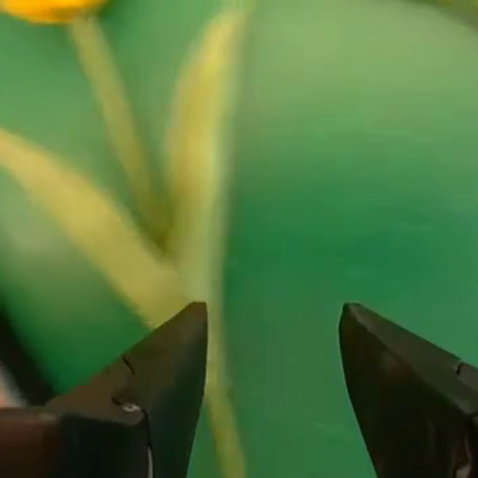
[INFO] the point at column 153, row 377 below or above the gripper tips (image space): below
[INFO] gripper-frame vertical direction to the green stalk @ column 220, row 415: down
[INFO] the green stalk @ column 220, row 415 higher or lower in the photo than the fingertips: lower
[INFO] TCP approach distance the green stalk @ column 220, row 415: 0.023 meters
